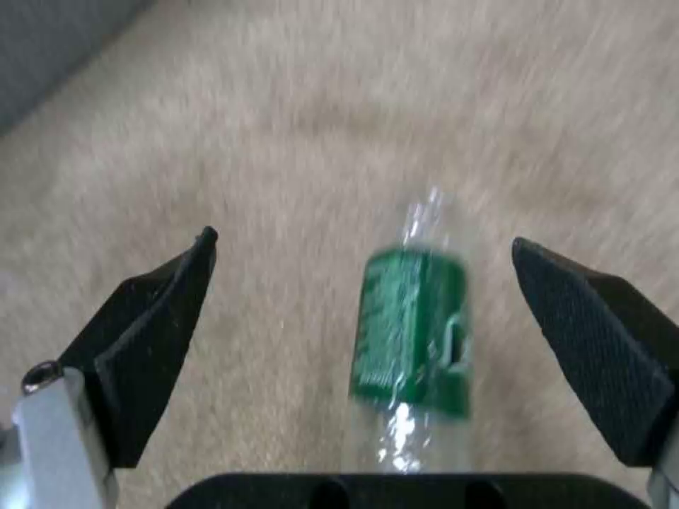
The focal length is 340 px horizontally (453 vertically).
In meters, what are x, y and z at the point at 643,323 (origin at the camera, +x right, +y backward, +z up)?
(0.070, -0.078, -0.012)

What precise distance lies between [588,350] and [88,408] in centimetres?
11.5

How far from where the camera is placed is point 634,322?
0.079 metres

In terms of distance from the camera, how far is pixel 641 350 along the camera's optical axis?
7.2 cm

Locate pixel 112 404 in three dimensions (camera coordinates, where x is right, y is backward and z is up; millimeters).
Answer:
(-47, -71, -23)

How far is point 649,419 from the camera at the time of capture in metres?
0.071

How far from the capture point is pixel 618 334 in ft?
0.255

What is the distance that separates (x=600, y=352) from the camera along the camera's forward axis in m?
0.083

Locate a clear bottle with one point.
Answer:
(414, 332)

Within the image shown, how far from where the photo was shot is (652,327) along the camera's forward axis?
0.254 feet

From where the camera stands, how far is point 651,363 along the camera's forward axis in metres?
0.070

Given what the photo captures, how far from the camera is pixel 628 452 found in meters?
0.077
